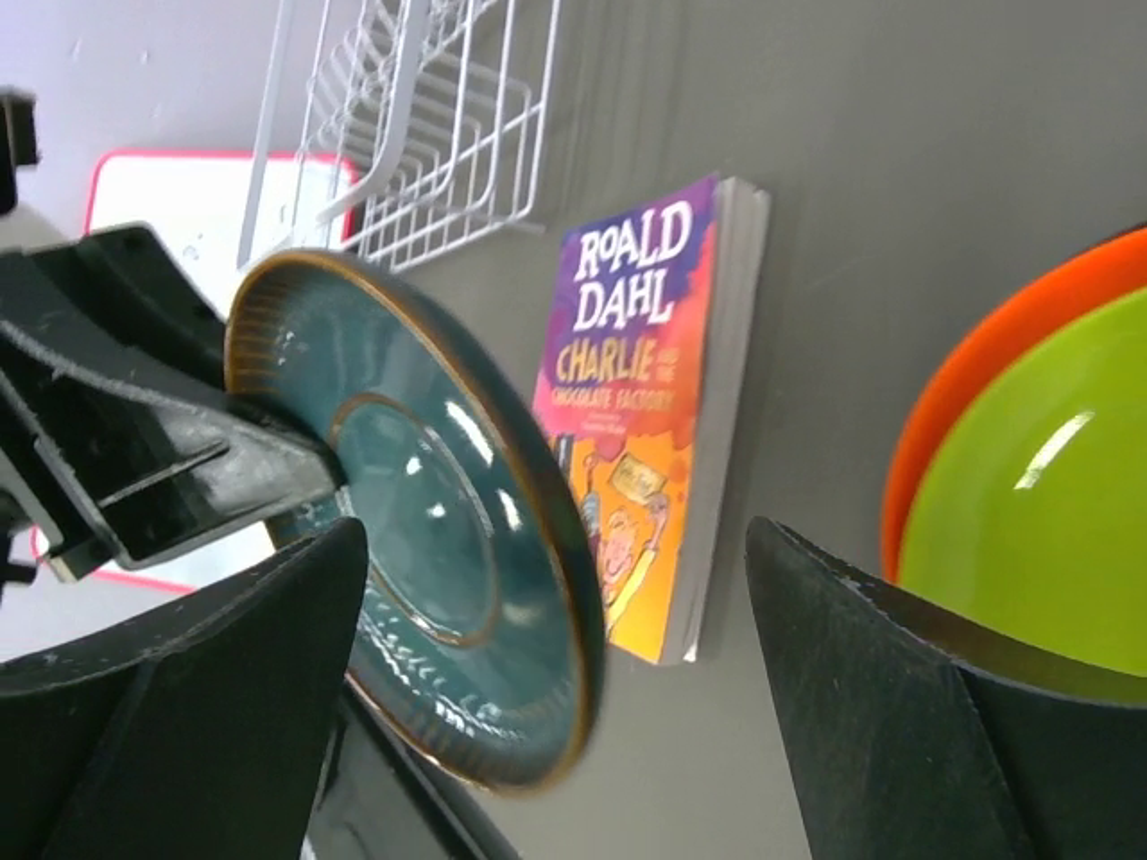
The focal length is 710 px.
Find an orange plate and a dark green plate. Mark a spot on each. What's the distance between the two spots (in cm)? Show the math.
Orange plate: at (1104, 273), depth ≈ 17.1 cm
Dark green plate: at (479, 645), depth ≈ 17.0 cm
Offset in the image plane ≈ 17.9 cm
Depth offset = 17.1 − 17.0 = 0.1 cm
Straight-line distance = √(offset in the image plane² + depth offset²) = √(17.9² + 0.1²) = 17.9 cm
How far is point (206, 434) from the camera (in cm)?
19.7
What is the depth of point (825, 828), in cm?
10.6
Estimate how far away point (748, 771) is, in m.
0.256
